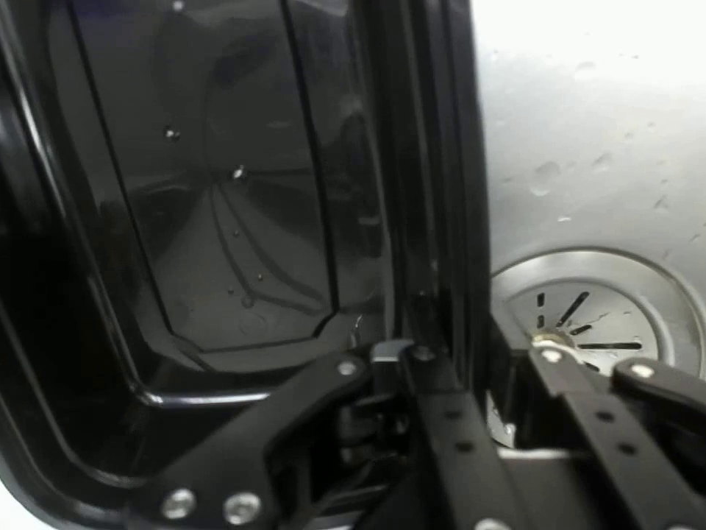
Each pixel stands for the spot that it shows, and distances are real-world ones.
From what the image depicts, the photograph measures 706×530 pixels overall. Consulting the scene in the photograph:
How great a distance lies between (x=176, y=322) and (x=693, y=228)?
7.50 inches

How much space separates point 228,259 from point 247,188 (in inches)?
1.08

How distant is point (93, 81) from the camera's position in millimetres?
166

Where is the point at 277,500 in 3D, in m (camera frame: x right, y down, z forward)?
(-0.012, 0.038, 0.087)

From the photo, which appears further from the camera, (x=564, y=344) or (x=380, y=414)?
(x=564, y=344)

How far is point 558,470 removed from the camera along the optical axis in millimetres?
92

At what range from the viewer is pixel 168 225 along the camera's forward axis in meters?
0.185

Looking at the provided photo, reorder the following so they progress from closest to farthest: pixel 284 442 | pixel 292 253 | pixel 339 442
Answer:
pixel 284 442
pixel 339 442
pixel 292 253

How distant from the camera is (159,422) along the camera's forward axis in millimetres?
203

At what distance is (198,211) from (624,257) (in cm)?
15.2

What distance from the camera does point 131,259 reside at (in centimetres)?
19.0

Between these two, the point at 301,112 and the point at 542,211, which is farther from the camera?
the point at 542,211

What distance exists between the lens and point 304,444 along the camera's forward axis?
0.100m

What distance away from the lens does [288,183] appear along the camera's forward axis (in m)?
0.178

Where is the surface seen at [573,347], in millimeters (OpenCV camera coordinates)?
(86, 32, 210)

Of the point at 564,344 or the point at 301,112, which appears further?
the point at 564,344

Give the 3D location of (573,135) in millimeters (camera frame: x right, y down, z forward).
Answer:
(74, -43, 181)

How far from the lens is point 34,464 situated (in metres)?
0.165

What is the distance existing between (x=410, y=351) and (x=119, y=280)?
0.382 ft

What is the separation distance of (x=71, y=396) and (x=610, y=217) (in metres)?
0.195

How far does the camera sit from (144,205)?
7.18 inches

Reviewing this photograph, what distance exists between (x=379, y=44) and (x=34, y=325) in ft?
0.444

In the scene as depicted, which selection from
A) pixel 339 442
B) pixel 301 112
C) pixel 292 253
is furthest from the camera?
pixel 292 253
